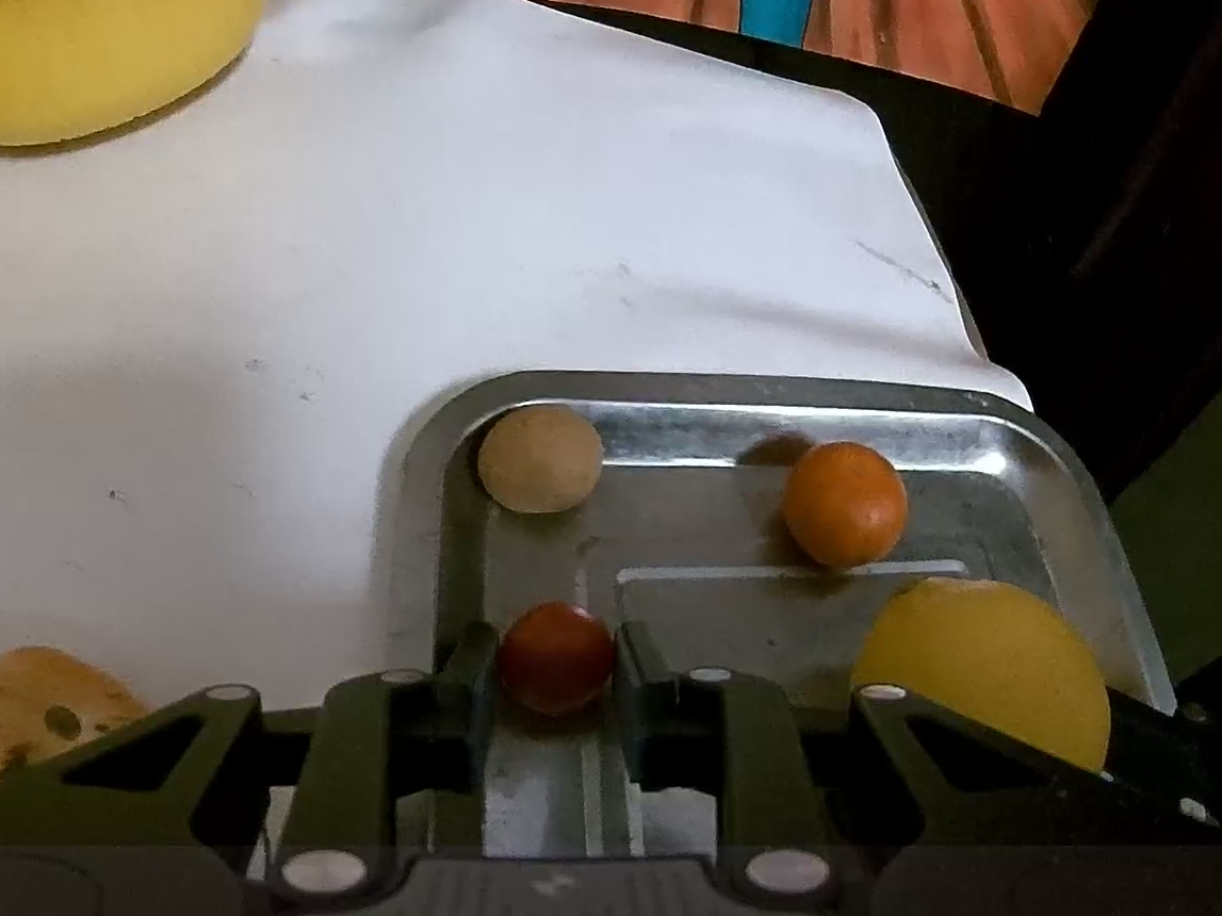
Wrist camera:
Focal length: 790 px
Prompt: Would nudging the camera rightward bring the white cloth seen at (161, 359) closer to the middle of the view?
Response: no

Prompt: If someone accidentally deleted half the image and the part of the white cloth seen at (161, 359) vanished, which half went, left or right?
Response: left

